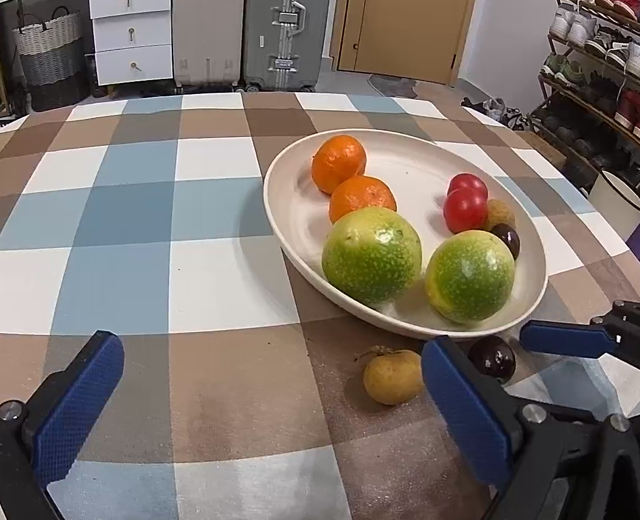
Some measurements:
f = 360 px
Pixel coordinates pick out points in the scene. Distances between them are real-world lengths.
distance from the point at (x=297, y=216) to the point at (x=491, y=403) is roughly 172 millimeters
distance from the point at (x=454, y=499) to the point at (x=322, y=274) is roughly 135 millimeters
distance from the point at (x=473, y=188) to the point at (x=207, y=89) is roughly 1438 millimeters
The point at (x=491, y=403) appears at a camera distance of 78 millimeters.
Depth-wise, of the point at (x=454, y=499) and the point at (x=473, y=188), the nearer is the point at (x=454, y=499).
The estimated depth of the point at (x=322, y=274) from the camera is 193 millimeters.
